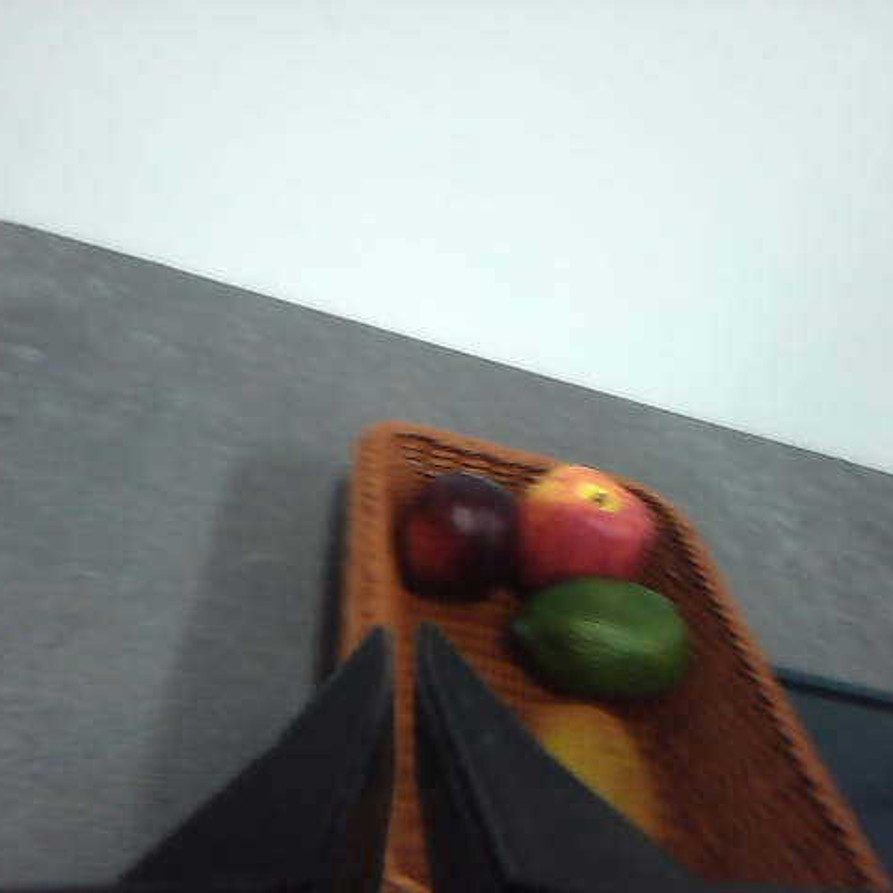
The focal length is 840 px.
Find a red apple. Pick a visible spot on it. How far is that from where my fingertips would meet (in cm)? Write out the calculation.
Where the fingertips would meet: pixel (411, 650), depth ≈ 12.3 cm
Red apple: pixel (588, 525), depth ≈ 41.8 cm
Forward = object depth - fingertip depth = 41.8 - 12.3 = 29.5 cm
Right of the fingertips ≈ 9.0 cm
Down from the fingertips ≈ 0.9 cm
Total distance = √(forward² + right² + down²) = √(29.5² + 9.0² + 0.9²) = 30.9 cm
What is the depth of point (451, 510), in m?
0.408
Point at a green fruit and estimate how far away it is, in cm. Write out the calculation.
Pixel: (607, 637)
Opposite edges: (511, 627), (688, 652)
Span in pixels = √((688 - 511)² + (652 - 627)²) = 179 px
Physical span ≈ 8.1 cm
Depth = focal length × physical span / span in pixels = 840 × 8.1 / 179 = 38.0 cm
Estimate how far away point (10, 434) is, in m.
0.453
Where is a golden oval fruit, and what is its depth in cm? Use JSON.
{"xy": [599, 752], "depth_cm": 31.0}
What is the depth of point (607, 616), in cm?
38.1
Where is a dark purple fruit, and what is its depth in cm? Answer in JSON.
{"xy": [454, 536], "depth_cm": 40.6}
